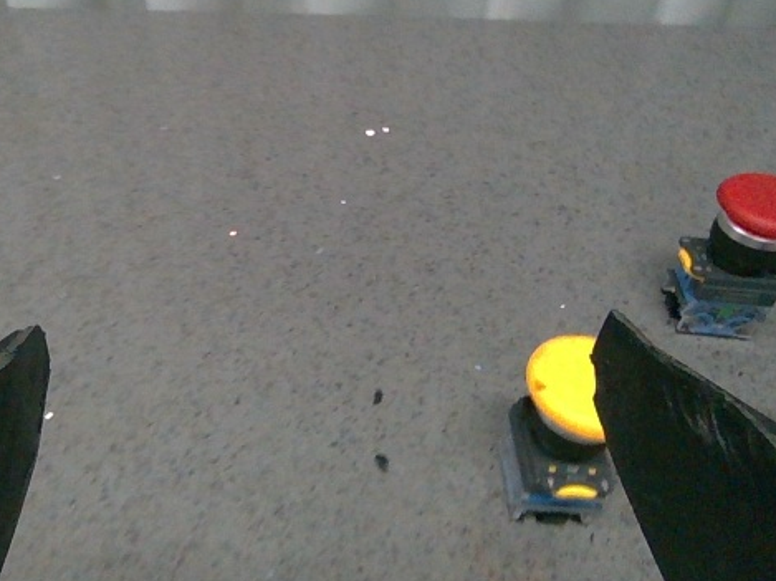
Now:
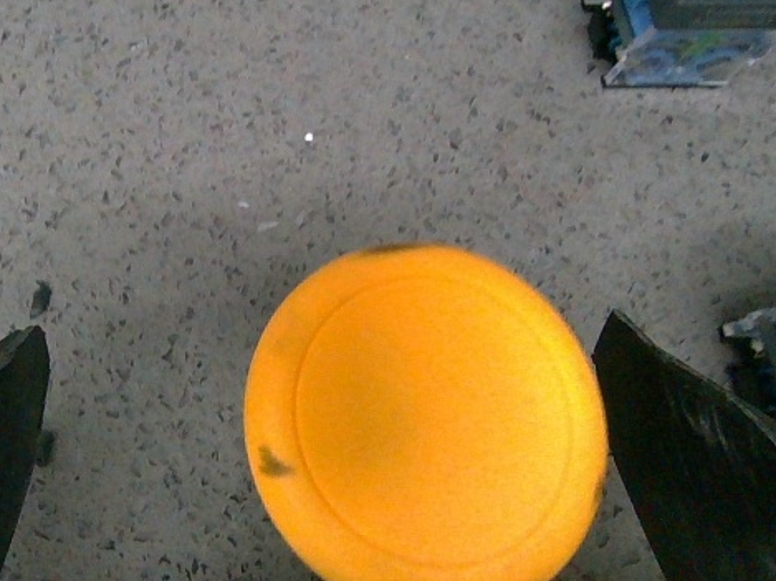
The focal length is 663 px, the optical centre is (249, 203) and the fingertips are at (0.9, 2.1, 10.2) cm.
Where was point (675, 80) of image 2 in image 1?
[719, 332]
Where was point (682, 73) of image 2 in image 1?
[721, 328]
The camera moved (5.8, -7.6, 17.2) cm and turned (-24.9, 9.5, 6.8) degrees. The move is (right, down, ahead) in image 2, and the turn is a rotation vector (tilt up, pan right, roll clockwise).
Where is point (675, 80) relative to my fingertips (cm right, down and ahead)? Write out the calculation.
In image 1: (719, 332)
Lens distortion: small
With the camera's turn undone = (719, 332) rotated by (24.9, -9.5, -6.8) degrees = (574, -7)
Shift in x = 574 - 675 = -101 px
Pixels from centre = 574 - 249 = 325 px
Depth = (focal length × move right - pixels from centre × move ahead) / shift = (663 × 5.8 - 325 × 17.2) / (-101) = (3845.4 - 5590) / (-101) = -1744.6 / (-101) = 17.3 cm
Right of the camera = (x - centre x) × depth / focal length = (675 - 249) × 17.3 / 663 = 11.1 cm
Down from the camera = (y - centre y) × depth / focal length = (80 - 203) × 17.3 / 663 = -3.2 cm
Offset = (right, down, depth) - fingertips = (11.1, -3.2, 17.3) - (0.9, 2.1, 10.2) = (10.2, -5.3, 7.1) cm
Between the fingers? no
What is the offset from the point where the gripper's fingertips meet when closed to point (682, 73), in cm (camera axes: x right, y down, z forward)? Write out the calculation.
In image 1: (721, 328)
Lens distortion: small
With the camera's turn undone = (721, 328) rotated by (24.9, -9.5, -6.8) degrees = (576, -11)
Shift in x = 576 - 682 = -106 px
Pixels from centre = 576 - 249 = 327 px
Depth = (focal length × move right - pixels from centre × move ahead) / shift = (663 × 5.8 - 327 × 17.2) / (-106) = (3845.4 - 5624.4) / (-106) = -1779 / (-106) = 16.8 cm
Right of the camera ≈ 11.2 cm
Down from the camera ≈ -3.3 cm
Offset = (right, down, depth) - fingertips = (11.2, -3.3, 16.8) - (0.9, 2.1, 10.2) = (10.3, -5.4, 6.6) cm
Between the fingers? no
